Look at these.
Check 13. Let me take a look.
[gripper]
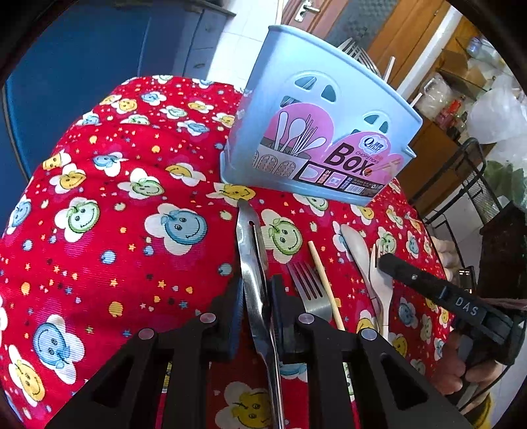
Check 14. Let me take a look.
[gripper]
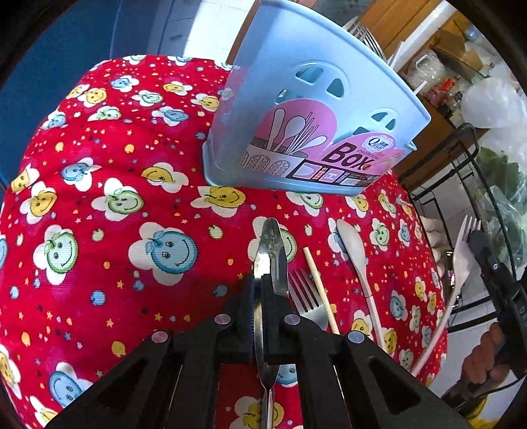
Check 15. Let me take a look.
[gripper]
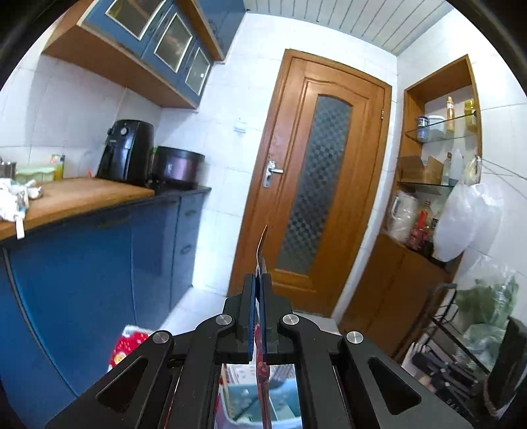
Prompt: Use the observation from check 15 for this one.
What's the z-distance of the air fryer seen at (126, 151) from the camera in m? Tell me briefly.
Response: 0.669 m.

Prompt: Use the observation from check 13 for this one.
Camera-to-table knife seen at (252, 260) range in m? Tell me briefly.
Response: Depth: 0.124 m.

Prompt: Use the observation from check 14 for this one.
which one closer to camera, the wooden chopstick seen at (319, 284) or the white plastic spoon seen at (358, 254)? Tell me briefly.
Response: The wooden chopstick is closer to the camera.

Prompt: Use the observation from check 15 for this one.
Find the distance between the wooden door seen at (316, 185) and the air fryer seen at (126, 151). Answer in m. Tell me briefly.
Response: Just about 1.128 m.

